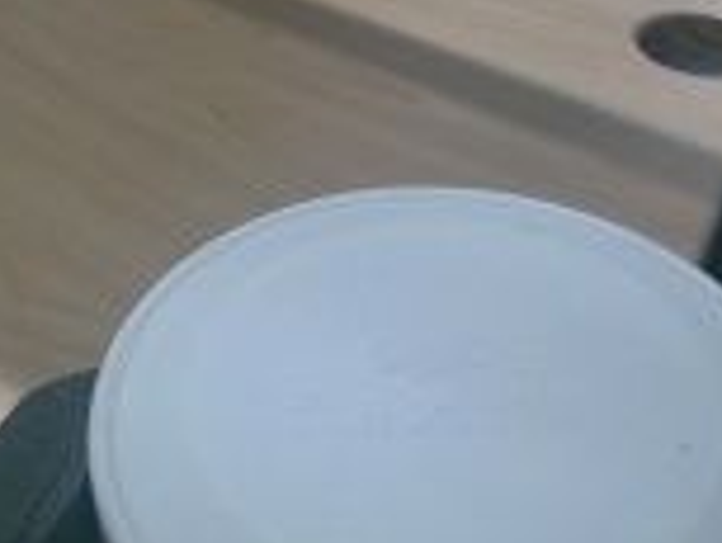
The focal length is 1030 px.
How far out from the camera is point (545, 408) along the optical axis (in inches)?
3.11

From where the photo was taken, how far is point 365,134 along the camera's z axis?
1.520 ft

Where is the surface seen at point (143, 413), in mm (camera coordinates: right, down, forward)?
(-17, 11, 78)

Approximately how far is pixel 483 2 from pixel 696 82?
12.5 centimetres

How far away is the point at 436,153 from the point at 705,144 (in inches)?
4.72

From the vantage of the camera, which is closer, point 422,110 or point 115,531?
point 115,531

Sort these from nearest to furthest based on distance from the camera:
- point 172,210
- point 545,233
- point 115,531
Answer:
point 115,531 < point 545,233 < point 172,210

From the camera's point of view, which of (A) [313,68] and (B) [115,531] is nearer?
(B) [115,531]

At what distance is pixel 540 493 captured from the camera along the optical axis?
0.073 meters

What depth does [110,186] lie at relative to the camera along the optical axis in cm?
42.9

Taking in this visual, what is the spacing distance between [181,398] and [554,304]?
0.032 meters

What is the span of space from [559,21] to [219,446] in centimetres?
51.1

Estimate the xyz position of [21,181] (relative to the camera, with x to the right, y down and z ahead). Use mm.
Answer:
(-142, -37, 430)

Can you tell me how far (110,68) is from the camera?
0.506m

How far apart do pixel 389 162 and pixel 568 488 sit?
378 millimetres

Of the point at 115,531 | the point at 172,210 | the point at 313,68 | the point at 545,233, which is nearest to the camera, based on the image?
the point at 115,531

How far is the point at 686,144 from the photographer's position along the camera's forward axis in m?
0.463

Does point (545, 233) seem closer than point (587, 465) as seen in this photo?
No

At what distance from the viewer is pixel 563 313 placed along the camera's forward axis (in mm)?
87

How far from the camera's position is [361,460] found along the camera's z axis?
0.245 ft

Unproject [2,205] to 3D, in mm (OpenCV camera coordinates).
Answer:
(-146, -26, 418)

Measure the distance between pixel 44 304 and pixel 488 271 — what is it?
30.8cm

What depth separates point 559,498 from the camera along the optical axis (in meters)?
0.073
